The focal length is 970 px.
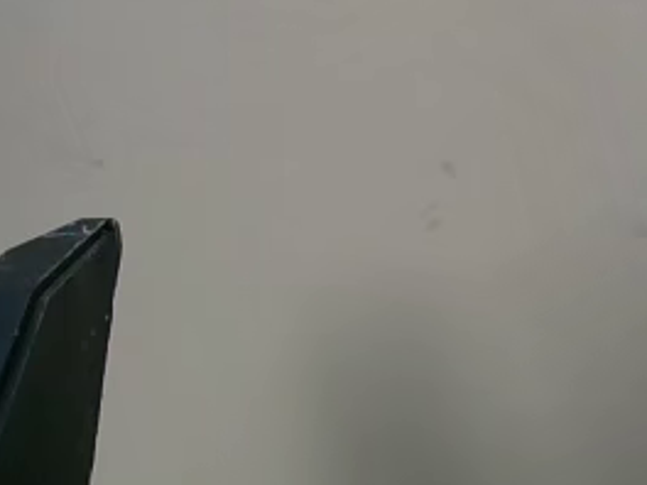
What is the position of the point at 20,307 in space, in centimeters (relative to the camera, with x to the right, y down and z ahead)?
(-3.0, 0.6, 9.5)

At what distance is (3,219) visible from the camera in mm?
215

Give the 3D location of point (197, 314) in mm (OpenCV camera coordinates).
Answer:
(-27, 15, 209)

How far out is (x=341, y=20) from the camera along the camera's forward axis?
21.1 cm

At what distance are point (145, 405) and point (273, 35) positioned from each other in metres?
0.09

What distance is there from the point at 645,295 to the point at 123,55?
0.408ft

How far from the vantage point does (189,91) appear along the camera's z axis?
21.3 cm

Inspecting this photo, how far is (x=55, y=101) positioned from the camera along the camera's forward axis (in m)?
0.22

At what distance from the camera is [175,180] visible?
8.34 inches

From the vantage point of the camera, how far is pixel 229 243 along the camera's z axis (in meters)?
0.21

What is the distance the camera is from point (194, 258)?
0.21m

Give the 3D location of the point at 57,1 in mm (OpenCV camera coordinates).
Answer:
(-61, -56, 219)

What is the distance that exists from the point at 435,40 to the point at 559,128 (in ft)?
0.11

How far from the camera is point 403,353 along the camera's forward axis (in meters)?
0.20

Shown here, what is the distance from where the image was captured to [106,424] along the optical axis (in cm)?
20.9

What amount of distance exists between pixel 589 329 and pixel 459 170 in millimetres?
42

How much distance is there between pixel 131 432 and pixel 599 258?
0.345ft

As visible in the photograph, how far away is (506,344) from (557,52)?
63 mm
